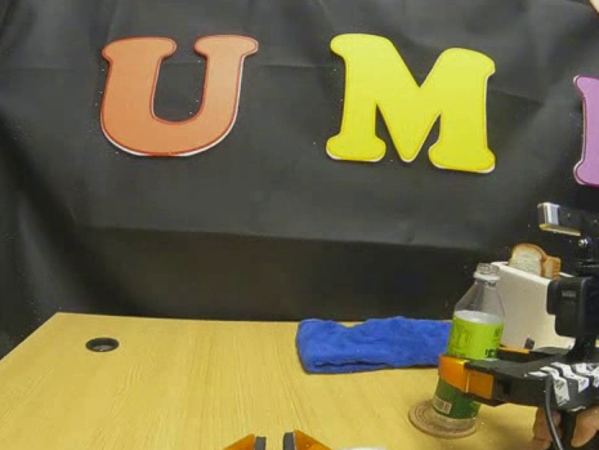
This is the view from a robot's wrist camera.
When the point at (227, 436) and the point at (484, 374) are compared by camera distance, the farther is the point at (227, 436).
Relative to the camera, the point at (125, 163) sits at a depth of 722 millimeters.
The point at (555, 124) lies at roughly 764 millimeters from the camera.
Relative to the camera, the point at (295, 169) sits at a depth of 748 millimeters.
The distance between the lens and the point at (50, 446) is 286 millimeters.
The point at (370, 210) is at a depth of 752 millimeters.
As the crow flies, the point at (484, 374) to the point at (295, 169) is 539 millimeters.
